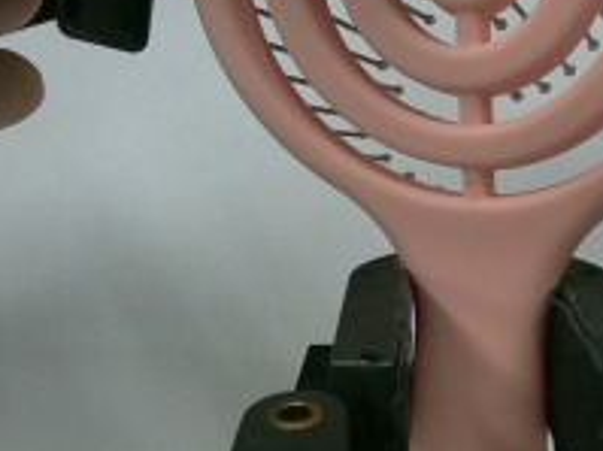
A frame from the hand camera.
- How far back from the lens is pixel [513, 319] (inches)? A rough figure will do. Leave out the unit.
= 3
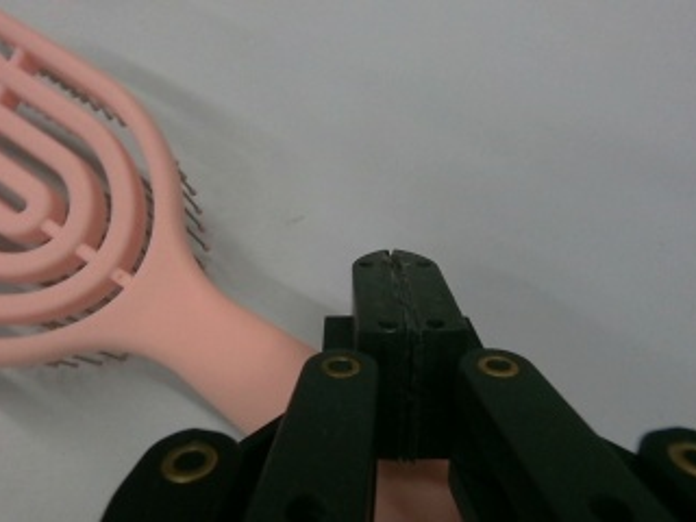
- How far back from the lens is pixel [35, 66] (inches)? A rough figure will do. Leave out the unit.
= 4
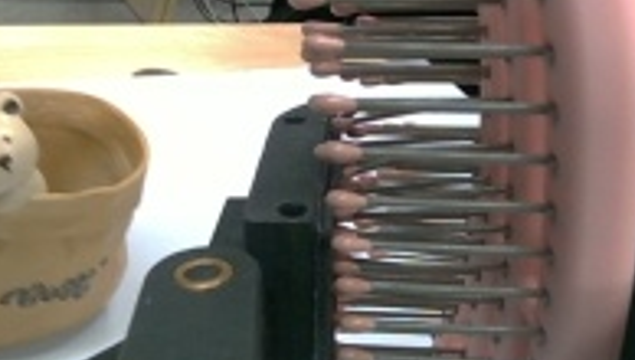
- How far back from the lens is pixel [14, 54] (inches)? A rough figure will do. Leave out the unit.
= 18
